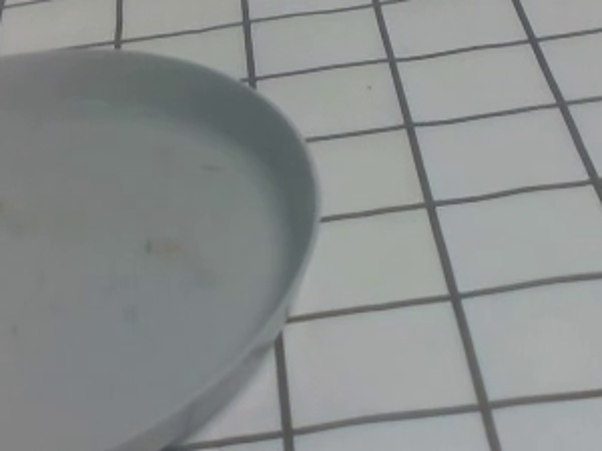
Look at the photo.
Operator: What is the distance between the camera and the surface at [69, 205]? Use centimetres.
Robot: Looks like 38.3 cm.
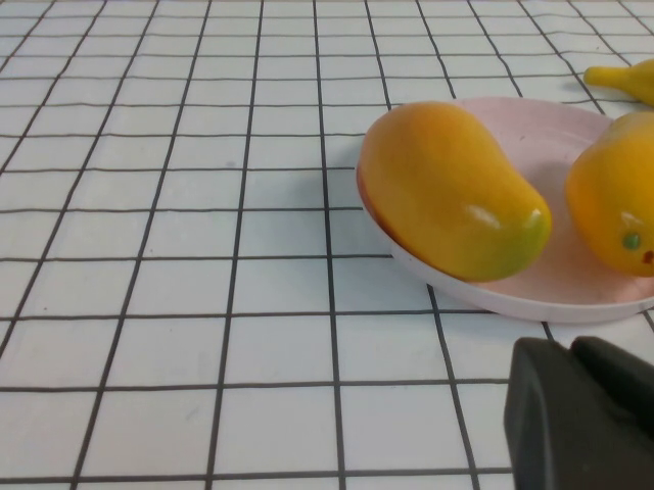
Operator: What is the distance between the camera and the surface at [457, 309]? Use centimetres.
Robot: Looks like 28.9 cm.
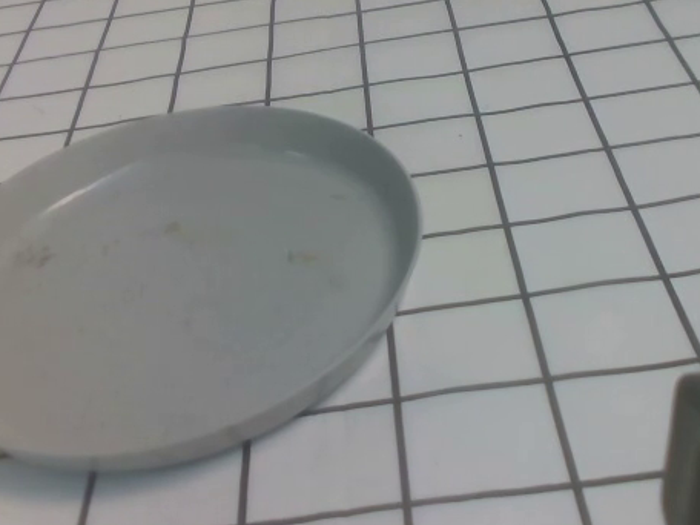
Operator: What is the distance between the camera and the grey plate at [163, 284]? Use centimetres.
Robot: Looks like 36.4 cm.
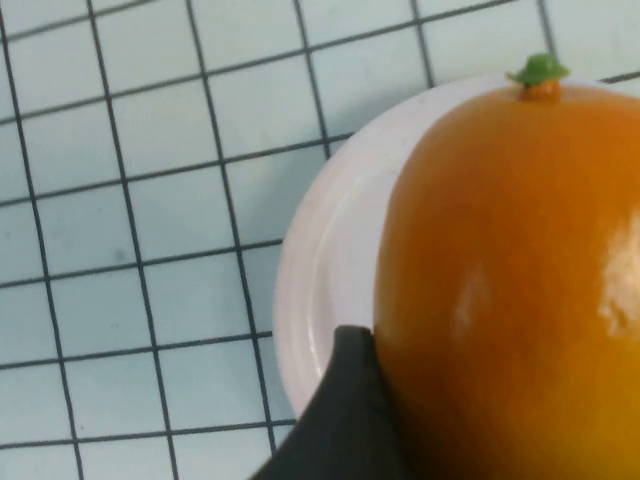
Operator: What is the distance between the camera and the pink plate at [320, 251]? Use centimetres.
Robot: Looks like 25.5 cm.
